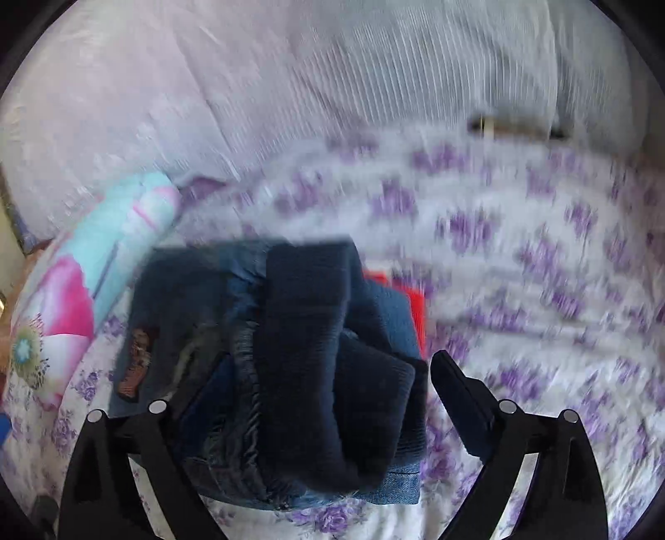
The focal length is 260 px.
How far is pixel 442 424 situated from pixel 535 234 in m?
0.204

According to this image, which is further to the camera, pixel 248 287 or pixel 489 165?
pixel 489 165

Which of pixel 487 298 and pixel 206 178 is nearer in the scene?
pixel 487 298

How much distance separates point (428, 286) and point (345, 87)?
240 mm

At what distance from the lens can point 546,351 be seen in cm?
16.4

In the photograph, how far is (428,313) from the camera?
0.208 m

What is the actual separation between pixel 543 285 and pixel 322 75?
0.333 m

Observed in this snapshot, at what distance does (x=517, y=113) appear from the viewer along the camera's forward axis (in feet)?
0.612

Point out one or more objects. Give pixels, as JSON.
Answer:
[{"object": "red cloth", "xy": [418, 309]}, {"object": "pants", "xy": [291, 357]}]

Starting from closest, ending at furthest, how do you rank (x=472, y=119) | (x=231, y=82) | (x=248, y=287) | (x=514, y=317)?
(x=248, y=287) < (x=514, y=317) < (x=472, y=119) < (x=231, y=82)

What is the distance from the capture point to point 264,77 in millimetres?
247

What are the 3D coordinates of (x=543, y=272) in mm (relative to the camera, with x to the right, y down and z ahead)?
(209, -11, 193)

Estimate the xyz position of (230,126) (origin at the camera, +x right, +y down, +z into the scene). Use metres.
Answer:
(-0.155, -0.236, 0.312)

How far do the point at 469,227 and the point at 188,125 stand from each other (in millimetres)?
432

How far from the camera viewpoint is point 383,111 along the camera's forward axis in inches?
9.51

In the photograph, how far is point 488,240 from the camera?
0.210 m

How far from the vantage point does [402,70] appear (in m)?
0.200

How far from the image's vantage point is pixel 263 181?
33.6 cm
